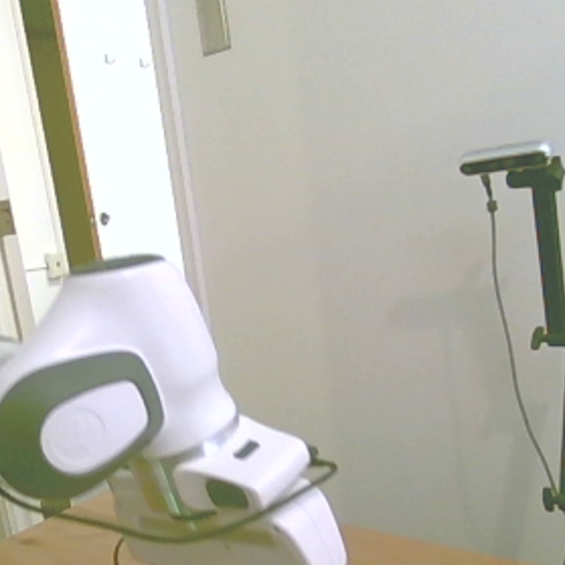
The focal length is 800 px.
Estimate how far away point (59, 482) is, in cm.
47.5
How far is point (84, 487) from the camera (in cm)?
48.6
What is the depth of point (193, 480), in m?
0.54
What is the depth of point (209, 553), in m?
0.60
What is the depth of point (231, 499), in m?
0.53
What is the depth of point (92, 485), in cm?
48.9
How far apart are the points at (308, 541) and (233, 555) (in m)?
0.08
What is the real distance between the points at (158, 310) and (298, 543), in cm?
17.9
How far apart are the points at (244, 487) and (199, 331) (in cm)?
10.8
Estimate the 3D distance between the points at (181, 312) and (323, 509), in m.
0.17
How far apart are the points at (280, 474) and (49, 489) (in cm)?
14.9
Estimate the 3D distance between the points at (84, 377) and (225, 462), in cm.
11.9
